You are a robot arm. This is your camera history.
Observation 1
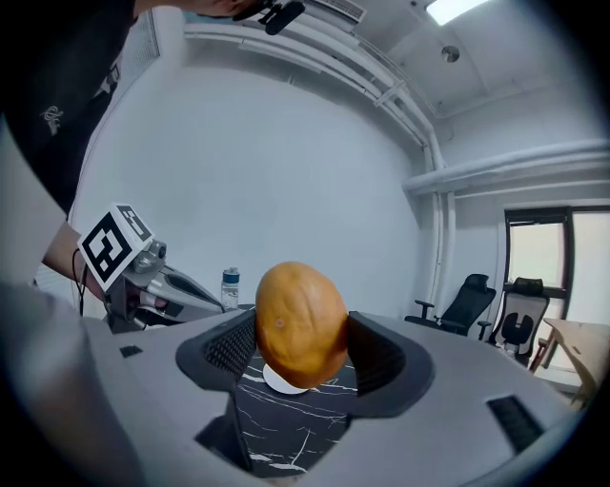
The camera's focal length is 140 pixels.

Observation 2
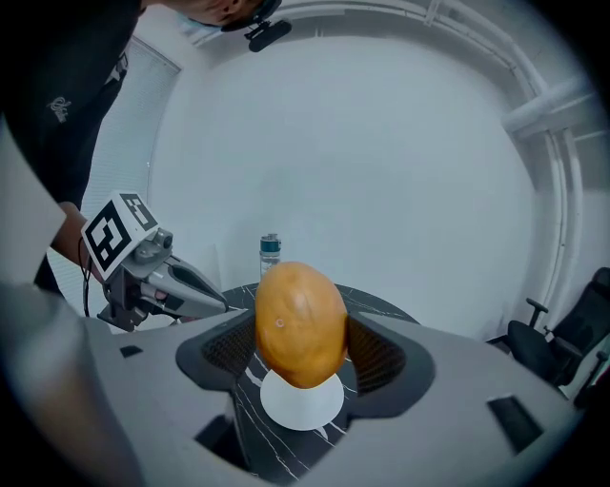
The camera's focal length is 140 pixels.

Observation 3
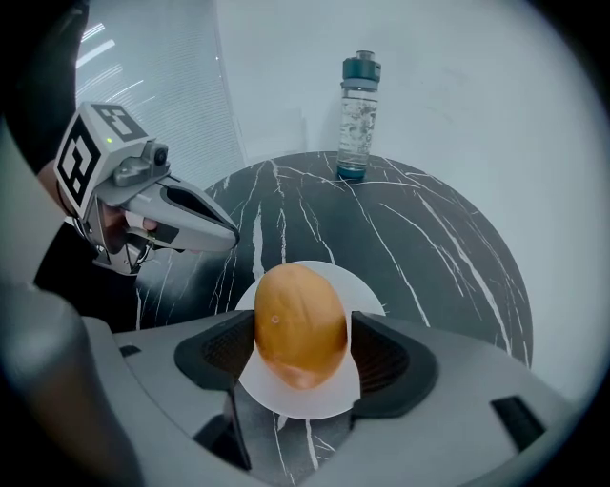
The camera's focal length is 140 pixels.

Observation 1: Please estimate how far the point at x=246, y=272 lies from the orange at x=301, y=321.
0.911 m.
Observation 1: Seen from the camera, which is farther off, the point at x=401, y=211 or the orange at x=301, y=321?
The point at x=401, y=211.
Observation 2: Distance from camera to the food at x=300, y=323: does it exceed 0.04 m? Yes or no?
Yes.
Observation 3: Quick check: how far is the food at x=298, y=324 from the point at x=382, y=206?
0.258 m.
